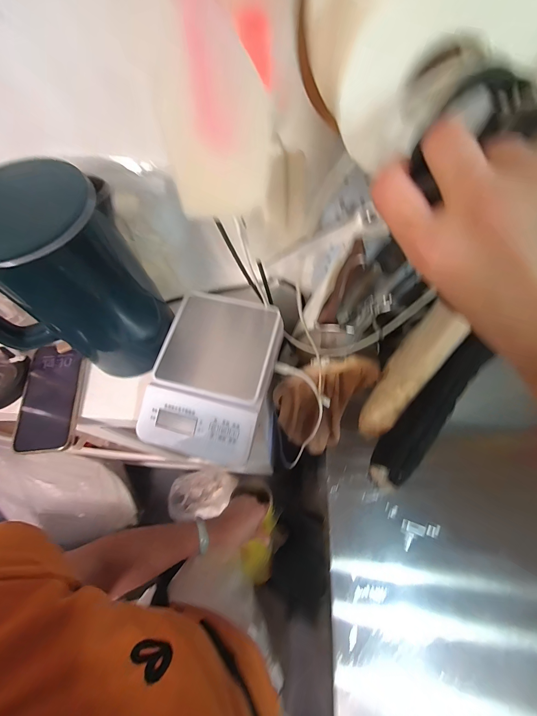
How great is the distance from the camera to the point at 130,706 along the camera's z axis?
0.189 metres

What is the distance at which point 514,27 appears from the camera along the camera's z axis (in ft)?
0.473

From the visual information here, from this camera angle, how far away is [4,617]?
0.563 ft

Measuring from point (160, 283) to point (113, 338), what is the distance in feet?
0.378

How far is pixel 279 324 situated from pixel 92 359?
298 millimetres

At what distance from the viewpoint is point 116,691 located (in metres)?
0.190

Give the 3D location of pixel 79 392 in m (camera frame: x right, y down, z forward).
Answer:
(-0.284, 0.052, 0.449)

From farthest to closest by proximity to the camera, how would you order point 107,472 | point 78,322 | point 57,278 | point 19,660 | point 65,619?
1. point 107,472
2. point 78,322
3. point 57,278
4. point 65,619
5. point 19,660

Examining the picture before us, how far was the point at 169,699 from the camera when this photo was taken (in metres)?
0.203

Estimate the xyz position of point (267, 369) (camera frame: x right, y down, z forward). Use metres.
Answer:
(-0.001, 0.016, 0.409)

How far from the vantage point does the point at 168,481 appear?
141.2 cm

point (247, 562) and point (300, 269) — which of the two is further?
point (247, 562)

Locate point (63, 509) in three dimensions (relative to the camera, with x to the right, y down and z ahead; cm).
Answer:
(-75.5, 55.9, 110.1)

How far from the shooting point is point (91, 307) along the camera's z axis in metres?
0.390

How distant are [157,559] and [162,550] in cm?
1.2

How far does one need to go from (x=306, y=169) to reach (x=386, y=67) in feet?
0.425

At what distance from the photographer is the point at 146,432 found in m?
0.402

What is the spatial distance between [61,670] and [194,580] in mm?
349

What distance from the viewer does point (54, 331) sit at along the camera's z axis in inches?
15.70

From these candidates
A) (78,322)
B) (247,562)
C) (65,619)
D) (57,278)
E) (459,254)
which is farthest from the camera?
(247,562)

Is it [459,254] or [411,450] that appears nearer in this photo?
[459,254]

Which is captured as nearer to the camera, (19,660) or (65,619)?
(19,660)

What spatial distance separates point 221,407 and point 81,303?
0.220 m
